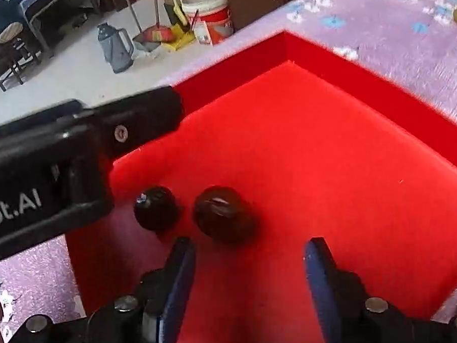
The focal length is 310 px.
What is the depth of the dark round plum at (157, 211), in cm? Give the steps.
True size ≈ 2.9 cm
Edges: (146, 189), (167, 231)
Size in pixels = sqrt((167 - 146)^2 + (231 - 189)^2) = 47 px
Distance from the camera = focal length * true size / size in pixels = 310 * 2.9 / 47 = 19.1 cm
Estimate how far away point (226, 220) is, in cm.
16.1
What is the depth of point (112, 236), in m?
0.198
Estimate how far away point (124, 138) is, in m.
0.098
